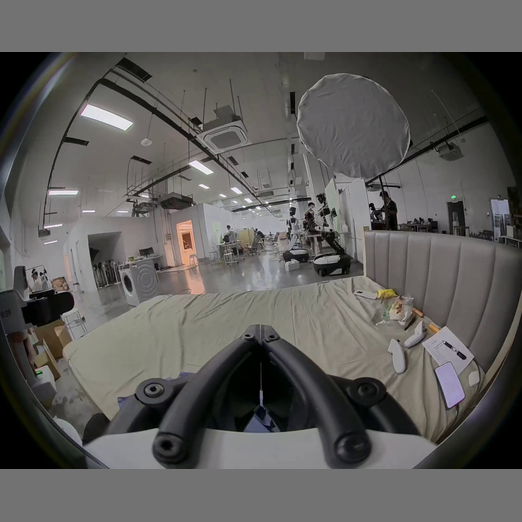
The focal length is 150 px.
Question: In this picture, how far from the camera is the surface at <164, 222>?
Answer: 6.76m

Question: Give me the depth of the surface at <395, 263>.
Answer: 0.62m

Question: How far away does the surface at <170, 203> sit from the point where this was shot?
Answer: 6.12m

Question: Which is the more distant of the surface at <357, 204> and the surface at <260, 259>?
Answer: the surface at <260, 259>

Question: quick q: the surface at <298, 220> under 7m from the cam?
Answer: yes

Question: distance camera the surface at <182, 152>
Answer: 4.85m

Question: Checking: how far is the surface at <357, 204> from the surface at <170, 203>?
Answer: 7.33m

